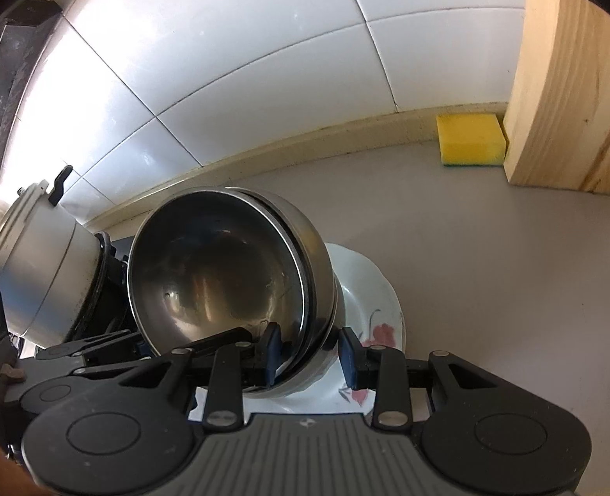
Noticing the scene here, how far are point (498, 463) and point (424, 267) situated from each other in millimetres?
232

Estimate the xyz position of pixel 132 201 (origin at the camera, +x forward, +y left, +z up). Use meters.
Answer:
(0.567, 0.388, 0.111)

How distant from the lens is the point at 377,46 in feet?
0.84

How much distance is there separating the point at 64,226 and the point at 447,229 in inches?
20.27

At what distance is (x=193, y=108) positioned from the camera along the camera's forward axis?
360 millimetres

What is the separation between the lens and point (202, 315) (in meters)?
0.16

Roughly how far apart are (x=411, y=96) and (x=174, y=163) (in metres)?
0.39

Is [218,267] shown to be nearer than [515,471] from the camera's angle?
No

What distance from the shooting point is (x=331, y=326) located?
12.6cm

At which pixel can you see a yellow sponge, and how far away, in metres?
[472, 140], 0.259 metres

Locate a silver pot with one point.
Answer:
(43, 267)

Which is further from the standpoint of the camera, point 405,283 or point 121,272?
point 121,272

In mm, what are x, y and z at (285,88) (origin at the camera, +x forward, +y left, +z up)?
(323, 24, 199)

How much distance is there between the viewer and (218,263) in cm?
15.9

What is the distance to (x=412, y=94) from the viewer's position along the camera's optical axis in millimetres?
298

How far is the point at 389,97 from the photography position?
310mm

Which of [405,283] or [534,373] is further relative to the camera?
[405,283]

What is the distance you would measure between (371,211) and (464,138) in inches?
5.34

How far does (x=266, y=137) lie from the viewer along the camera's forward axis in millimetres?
399
